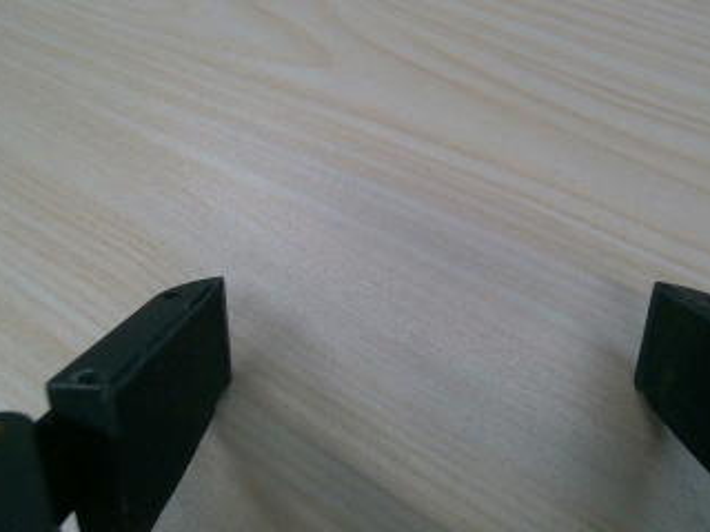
Which of the spot at (691, 271) or the spot at (165, 344) is the shorter distance from the camera?
Answer:
The spot at (165, 344).
which of the spot at (178, 318) and the spot at (600, 413) does the camera see from farther away
Answer:
The spot at (600, 413).
Out of the spot at (280, 111) and the spot at (105, 453), which is closer in?
Answer:
The spot at (105, 453).
Taking depth into account, what's the distance between the spot at (600, 413) and the spot at (165, 344) (centimeters)?
Answer:
8.2 cm.
I'd like the distance from the camera to the spot at (87, 324). Report lengths in centimeters.
Answer:
11.0 cm.
Now find how far the spot at (691, 271) is from the spot at (178, 318). Report lengths in centimeters.
Answer:
11.0 cm.
Measure how far the spot at (87, 324) and the spot at (105, 453) are from each other. Report lengths in centimeters.
Answer:
6.2 cm.
